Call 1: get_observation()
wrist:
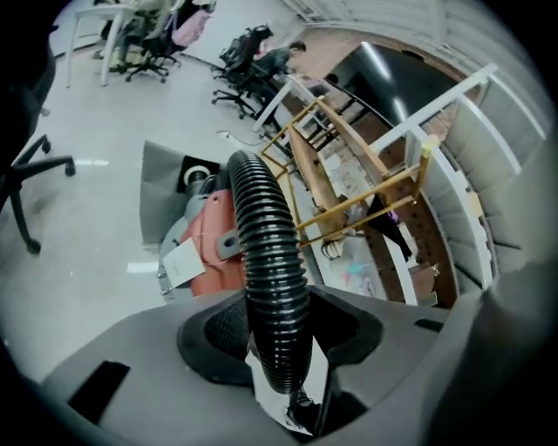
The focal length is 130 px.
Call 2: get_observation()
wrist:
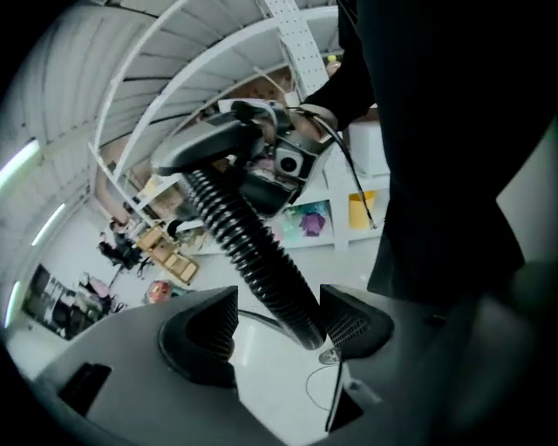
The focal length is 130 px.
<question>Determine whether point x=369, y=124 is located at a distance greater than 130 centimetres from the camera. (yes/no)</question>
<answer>No</answer>
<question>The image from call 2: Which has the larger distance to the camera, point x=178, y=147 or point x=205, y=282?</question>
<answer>Point x=205, y=282</answer>
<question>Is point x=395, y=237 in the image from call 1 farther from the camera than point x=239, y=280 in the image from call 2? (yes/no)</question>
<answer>No</answer>
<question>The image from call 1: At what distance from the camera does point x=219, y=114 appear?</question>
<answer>113.5 centimetres</answer>
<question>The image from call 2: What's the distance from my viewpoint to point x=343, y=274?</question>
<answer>92.5 centimetres</answer>
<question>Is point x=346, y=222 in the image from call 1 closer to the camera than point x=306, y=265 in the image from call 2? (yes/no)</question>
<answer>Yes</answer>
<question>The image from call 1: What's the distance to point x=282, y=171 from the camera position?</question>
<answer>107.8 centimetres</answer>
